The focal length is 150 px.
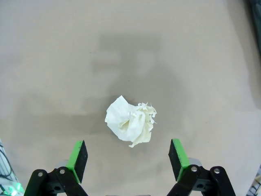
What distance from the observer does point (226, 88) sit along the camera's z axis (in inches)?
7.80

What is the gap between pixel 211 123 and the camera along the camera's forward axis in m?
0.210

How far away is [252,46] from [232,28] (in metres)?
0.057

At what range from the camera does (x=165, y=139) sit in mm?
210

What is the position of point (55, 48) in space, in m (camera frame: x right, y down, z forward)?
(-0.101, -0.071, 0.172)

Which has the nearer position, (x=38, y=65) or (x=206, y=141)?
(x=38, y=65)

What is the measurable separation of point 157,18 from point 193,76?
0.093 metres

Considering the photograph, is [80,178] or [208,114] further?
[208,114]

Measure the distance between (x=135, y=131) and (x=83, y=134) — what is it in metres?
0.086

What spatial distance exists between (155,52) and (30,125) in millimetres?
214

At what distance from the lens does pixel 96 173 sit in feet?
0.716

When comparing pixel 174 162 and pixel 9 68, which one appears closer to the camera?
pixel 174 162

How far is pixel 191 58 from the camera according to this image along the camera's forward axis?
18.6cm

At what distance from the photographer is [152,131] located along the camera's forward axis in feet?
0.676

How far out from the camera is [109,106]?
0.194m

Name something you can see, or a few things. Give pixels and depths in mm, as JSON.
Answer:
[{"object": "crumpled paper", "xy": [130, 124], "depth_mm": 157}]

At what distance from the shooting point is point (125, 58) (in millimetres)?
181

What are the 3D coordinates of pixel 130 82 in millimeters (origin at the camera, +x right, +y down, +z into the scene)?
(0, -24, 188)
